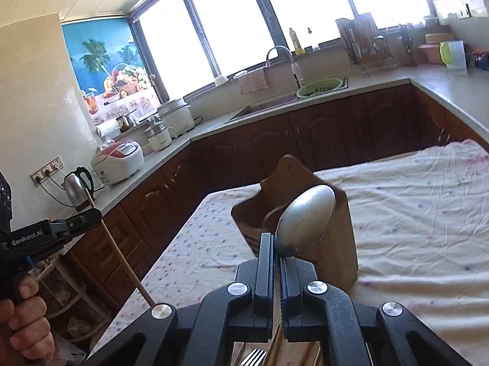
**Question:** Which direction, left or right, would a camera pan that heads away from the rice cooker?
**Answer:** Right

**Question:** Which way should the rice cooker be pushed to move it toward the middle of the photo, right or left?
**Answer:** Right

